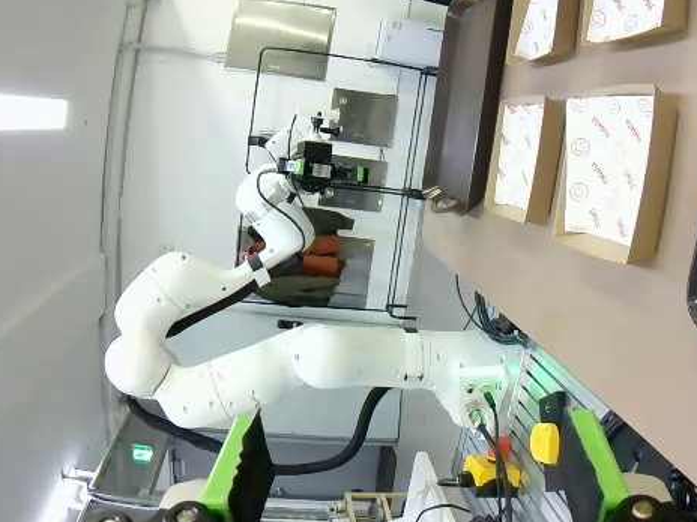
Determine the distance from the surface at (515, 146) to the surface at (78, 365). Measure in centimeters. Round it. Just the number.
373

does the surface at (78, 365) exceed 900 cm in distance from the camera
no

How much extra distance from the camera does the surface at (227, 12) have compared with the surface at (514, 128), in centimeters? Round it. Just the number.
342

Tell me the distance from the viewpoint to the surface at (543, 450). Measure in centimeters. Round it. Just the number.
74

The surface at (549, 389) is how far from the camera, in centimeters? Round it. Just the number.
81

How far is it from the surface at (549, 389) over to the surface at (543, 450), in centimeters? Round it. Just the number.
11

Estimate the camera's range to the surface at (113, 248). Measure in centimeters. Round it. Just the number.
408

